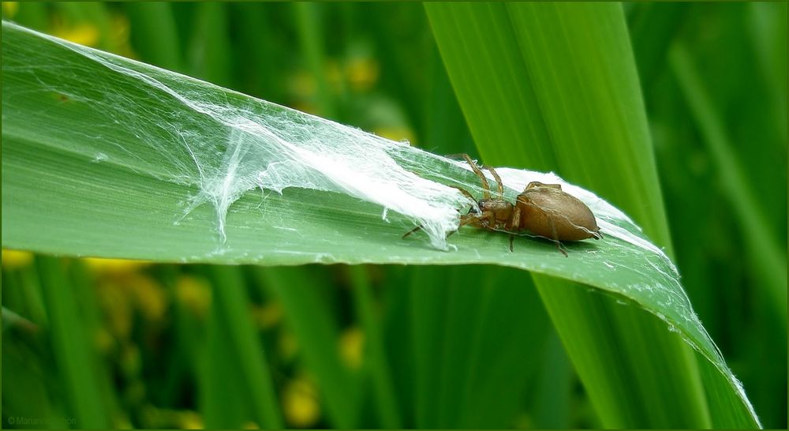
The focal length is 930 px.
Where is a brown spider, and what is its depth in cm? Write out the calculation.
Location: (529, 212)
Opposite edges: (405, 233), (596, 223)
Size in pixels = sqrt((596 - 405)^2 + (233 - 223)^2) = 191 px
Actual size ≈ 1.8 cm
Distance = focal length * actual size / size in pixels = 930 * 1.8 / 191 = 8.8 cm
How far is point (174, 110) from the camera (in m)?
0.071
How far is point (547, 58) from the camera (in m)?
0.078
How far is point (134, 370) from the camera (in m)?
0.127
